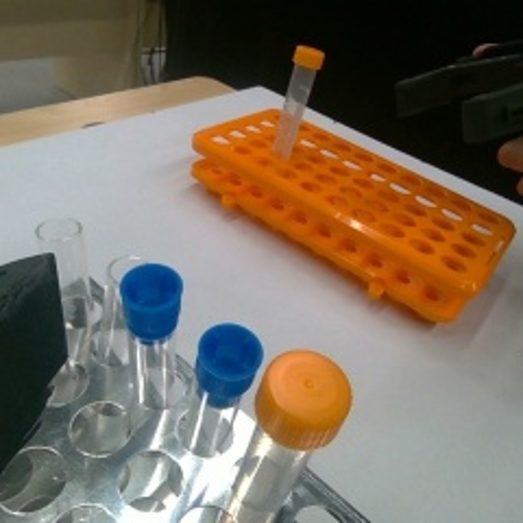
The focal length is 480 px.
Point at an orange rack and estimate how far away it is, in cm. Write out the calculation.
Location: (380, 221)
Edges: (194, 137), (488, 280)
Size in the image = √((488 − 194)² + (280 − 137)²) = 327 px
Physical size ≈ 23.9 cm
Distance from the camera = focal length × physical size / size in the image = 480 × 23.9 / 327 = 35.1 cm
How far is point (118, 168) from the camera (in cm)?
41.8
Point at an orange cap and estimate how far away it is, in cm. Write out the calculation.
Location: (306, 391)
Edges: (280, 443), (323, 358)
Size in the image = √((323 − 280)² + (443 − 358)²) = 95 px
Physical size ≈ 2.2 cm
Distance from the camera = focal length × physical size / size in the image = 480 × 2.2 / 95 = 11.1 cm
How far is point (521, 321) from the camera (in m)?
0.35
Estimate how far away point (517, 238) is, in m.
0.45
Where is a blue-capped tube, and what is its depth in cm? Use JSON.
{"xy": [151, 282], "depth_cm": 13.0}
